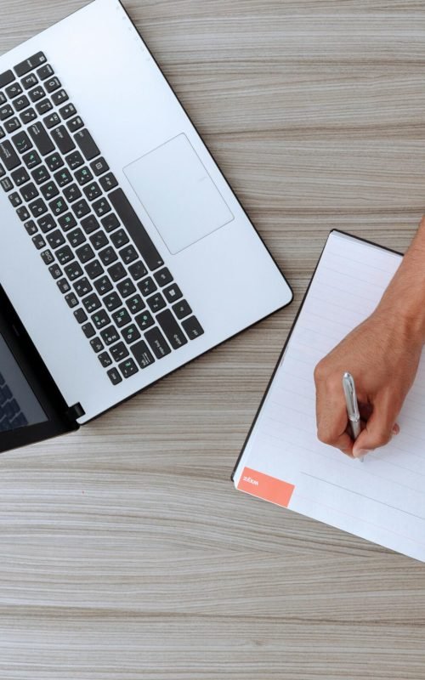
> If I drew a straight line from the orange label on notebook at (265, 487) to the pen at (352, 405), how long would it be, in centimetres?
13.3 cm
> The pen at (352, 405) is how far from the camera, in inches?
35.0 in
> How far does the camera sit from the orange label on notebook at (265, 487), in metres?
0.962 m
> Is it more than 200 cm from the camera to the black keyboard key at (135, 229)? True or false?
false
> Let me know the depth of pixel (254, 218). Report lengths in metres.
0.990 m
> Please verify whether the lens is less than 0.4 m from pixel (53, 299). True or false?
false
